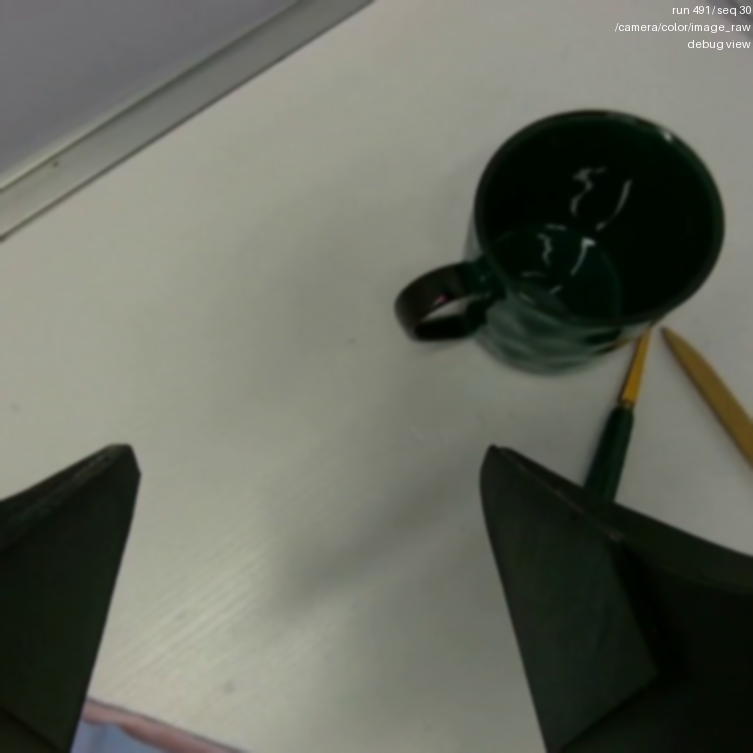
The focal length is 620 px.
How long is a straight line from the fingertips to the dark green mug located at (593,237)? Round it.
8 inches

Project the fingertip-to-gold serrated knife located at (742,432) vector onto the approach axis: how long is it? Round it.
3 inches

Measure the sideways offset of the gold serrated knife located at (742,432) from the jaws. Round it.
right 8 inches

